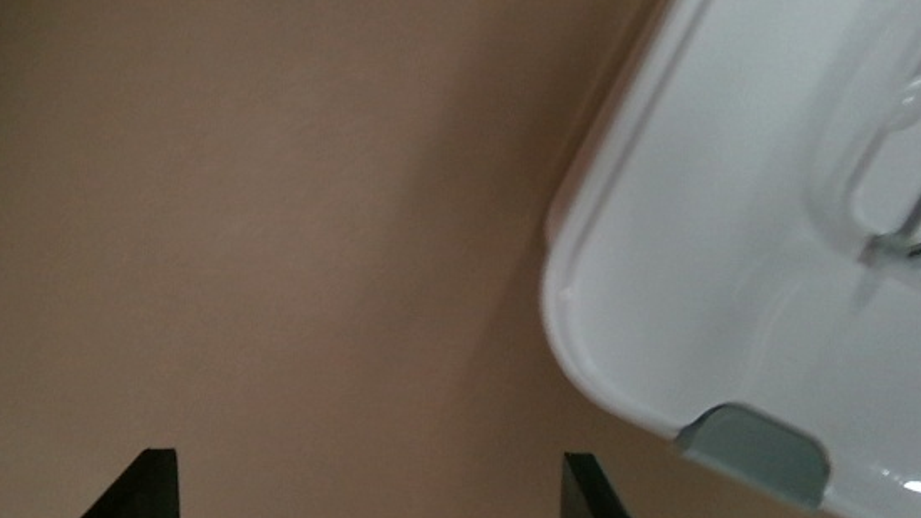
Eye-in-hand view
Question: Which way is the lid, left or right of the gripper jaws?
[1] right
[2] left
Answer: 1

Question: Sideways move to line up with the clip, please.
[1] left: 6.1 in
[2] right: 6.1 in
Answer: 2

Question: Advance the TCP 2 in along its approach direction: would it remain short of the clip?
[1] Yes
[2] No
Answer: 1

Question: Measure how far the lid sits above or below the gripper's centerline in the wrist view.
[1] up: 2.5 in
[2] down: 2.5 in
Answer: 1

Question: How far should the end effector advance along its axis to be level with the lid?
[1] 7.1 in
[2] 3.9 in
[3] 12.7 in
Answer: 2

